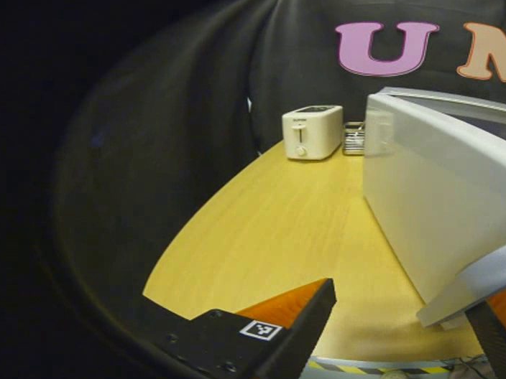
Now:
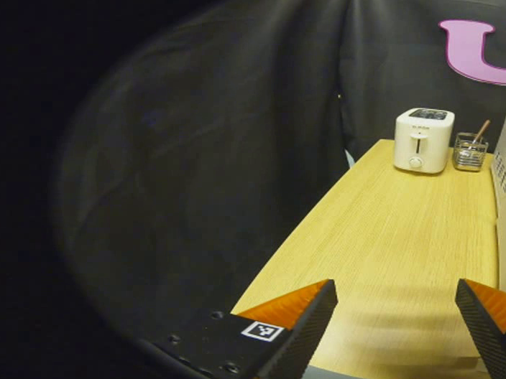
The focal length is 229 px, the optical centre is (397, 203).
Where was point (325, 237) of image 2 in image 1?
[220, 214]
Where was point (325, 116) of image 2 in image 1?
[235, 121]
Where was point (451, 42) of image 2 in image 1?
[343, 44]
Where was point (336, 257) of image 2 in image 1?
[225, 227]
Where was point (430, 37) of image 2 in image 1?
[326, 42]
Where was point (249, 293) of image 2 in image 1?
[164, 260]
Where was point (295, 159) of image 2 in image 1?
[209, 160]
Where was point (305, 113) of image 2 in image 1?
[218, 119]
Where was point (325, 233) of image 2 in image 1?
[221, 211]
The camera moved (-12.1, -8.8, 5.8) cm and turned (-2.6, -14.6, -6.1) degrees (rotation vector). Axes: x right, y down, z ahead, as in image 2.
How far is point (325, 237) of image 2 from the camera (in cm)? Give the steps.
Same point in image 1: (220, 214)
Lens distortion: too large to triangulate
Depth ≈ 35.7 cm
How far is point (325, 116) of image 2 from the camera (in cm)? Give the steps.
Same point in image 1: (235, 121)
Lens distortion: too large to triangulate
Depth ≈ 60.3 cm
